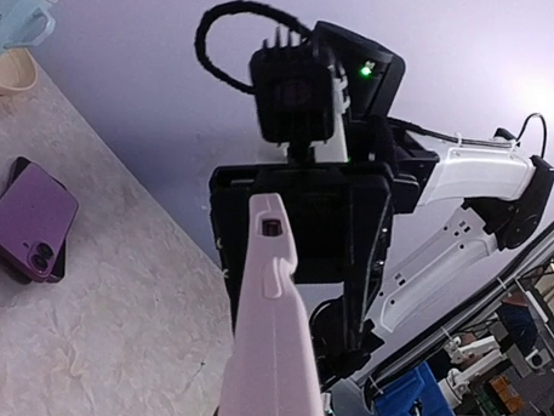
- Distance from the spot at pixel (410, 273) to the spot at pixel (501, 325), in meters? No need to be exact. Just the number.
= 0.36
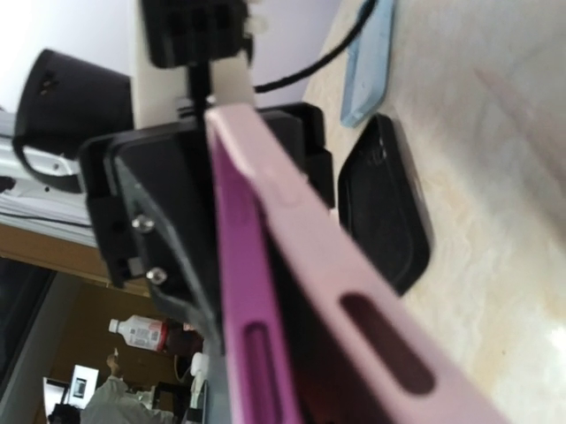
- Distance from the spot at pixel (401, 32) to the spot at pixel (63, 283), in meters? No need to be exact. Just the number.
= 5.37
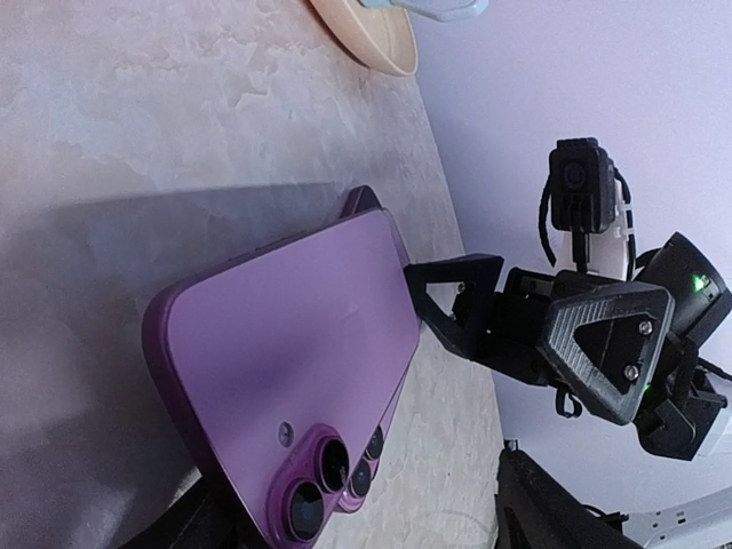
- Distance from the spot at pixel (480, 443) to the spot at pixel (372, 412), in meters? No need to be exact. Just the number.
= 0.29
